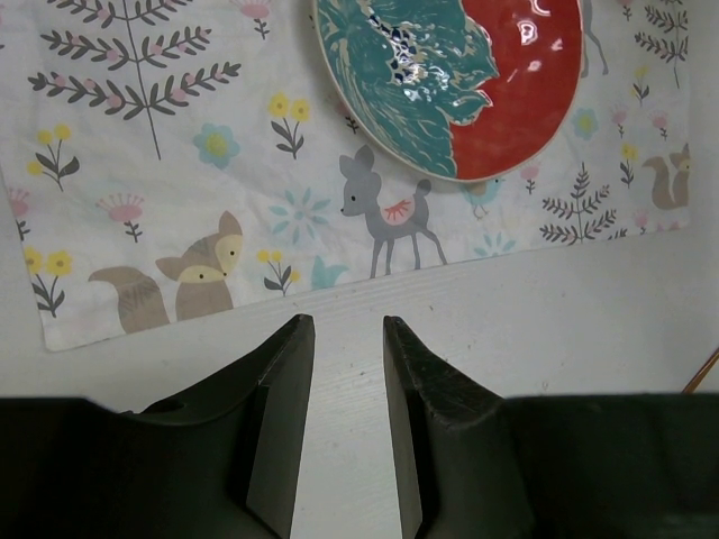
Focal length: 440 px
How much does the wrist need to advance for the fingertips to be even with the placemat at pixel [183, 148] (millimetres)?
146 millimetres

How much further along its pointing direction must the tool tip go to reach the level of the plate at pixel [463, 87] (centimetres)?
22.9 centimetres

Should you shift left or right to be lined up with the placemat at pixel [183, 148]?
left

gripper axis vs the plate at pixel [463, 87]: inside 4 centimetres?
no

